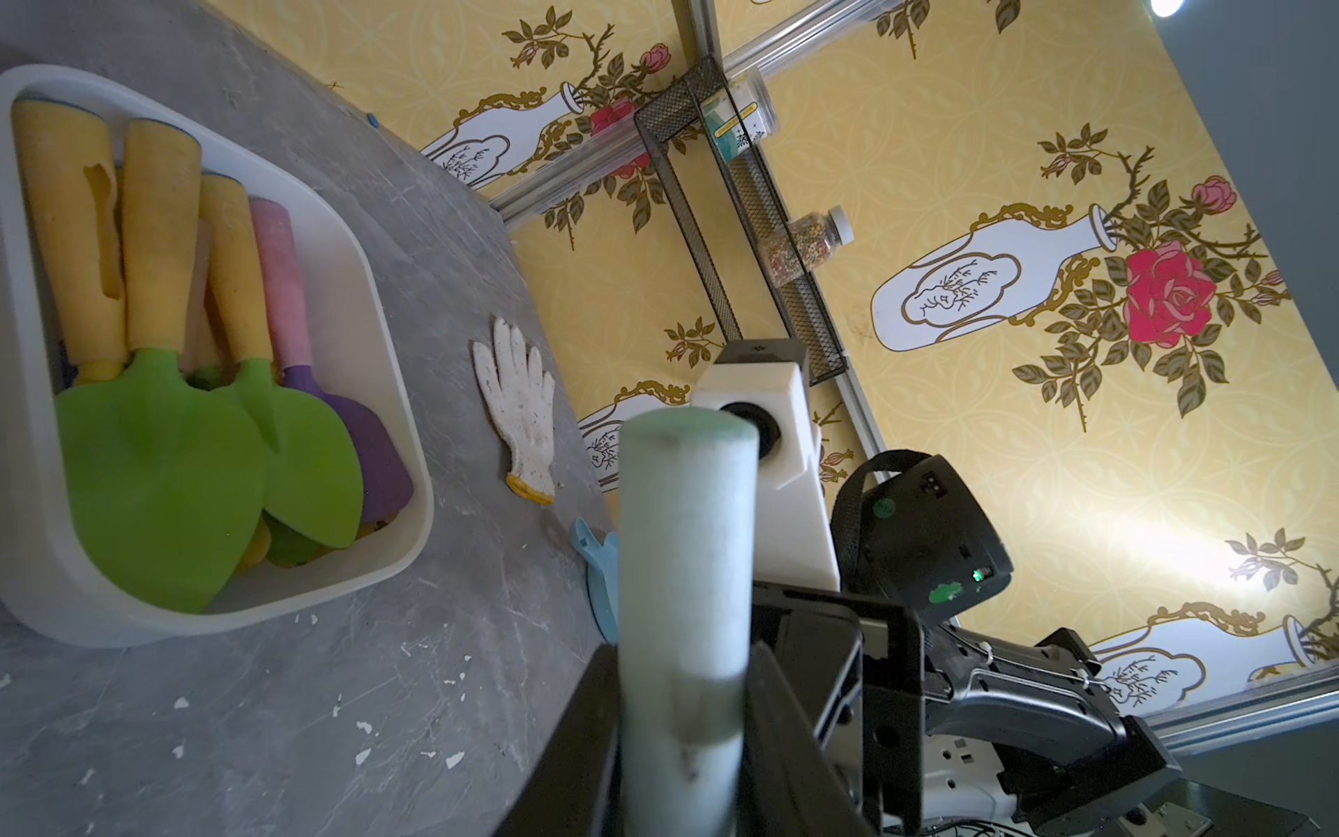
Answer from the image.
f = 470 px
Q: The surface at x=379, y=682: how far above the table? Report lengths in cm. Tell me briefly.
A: The surface at x=379, y=682 is 0.0 centimeters above the table.
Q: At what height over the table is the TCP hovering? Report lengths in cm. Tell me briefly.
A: The fingertips are 24.7 centimeters off the table.
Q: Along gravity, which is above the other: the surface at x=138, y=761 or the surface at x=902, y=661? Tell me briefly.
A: The one that's higher is the surface at x=902, y=661.
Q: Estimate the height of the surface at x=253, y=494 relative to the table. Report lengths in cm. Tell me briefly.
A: The surface at x=253, y=494 is 5.0 centimeters above the table.
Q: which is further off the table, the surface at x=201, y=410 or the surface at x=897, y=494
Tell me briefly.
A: Of the surface at x=201, y=410 and the surface at x=897, y=494, the surface at x=897, y=494 is higher.
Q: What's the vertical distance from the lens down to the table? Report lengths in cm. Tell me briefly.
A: The camera is 28.6 centimeters above the table.
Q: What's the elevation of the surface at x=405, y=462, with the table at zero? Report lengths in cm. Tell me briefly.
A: The surface at x=405, y=462 is 6.0 centimeters above the table.
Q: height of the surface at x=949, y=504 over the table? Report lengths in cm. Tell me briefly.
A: Relative to the table, the height of the surface at x=949, y=504 is 33.8 centimeters.
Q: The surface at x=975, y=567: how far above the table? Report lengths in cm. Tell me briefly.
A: Relative to the table, the height of the surface at x=975, y=567 is 33.7 centimeters.
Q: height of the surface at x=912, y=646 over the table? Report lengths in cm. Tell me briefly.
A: The surface at x=912, y=646 is 29.7 centimeters above the table.
